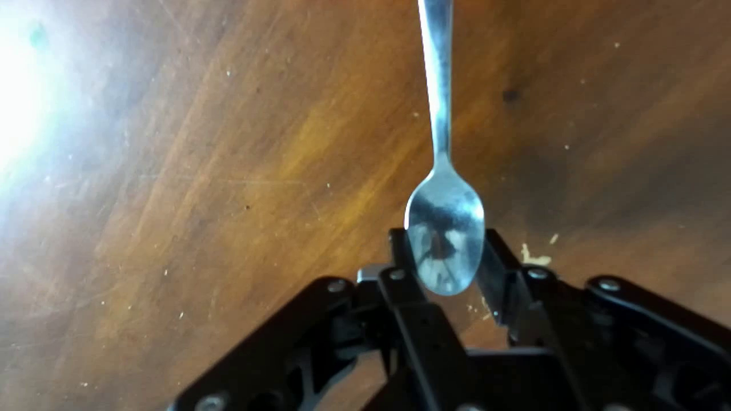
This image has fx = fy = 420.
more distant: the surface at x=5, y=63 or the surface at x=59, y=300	The surface at x=59, y=300.
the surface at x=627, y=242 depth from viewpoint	19 cm.
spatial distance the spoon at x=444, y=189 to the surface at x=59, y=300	22 cm.
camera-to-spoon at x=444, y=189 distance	15 cm.
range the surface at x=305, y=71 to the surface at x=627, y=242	16 cm.
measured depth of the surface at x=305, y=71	15 cm.
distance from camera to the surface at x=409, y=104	16 cm.
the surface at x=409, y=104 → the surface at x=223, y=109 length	7 cm.
